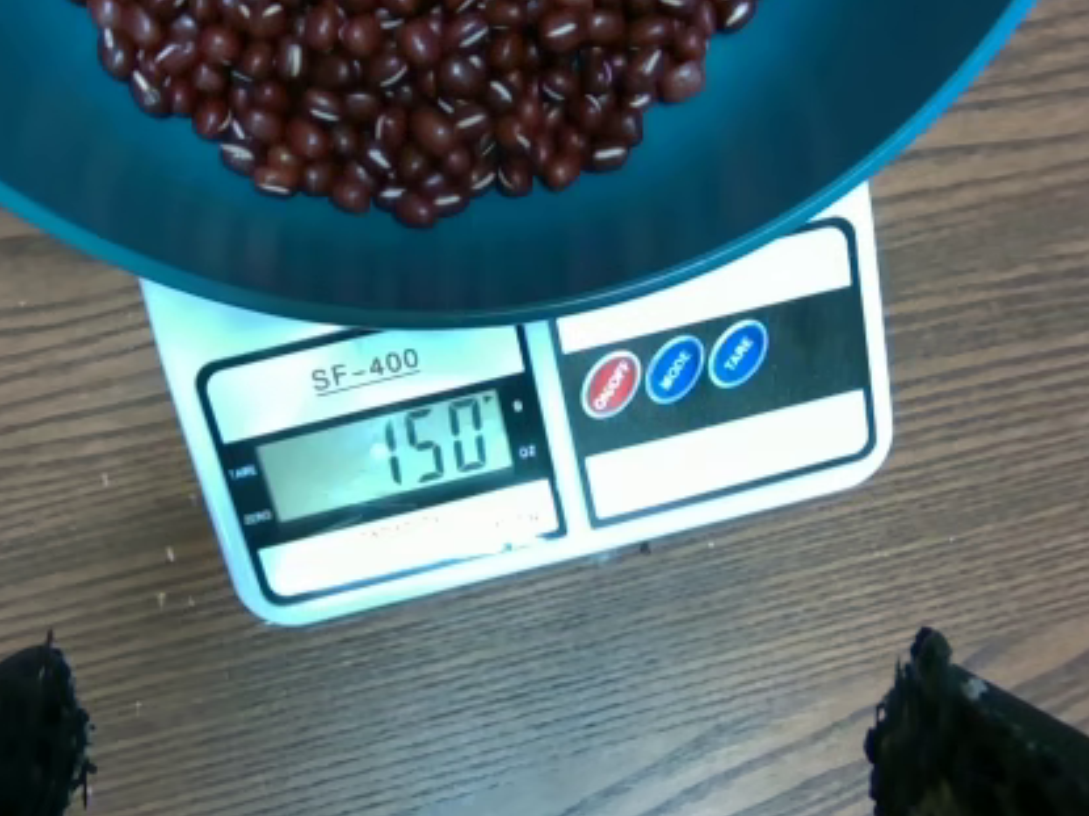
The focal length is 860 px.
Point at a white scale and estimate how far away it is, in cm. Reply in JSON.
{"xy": [429, 460], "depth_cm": 18.4}
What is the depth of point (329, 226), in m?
0.139
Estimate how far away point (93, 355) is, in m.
0.193
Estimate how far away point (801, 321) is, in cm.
18.6
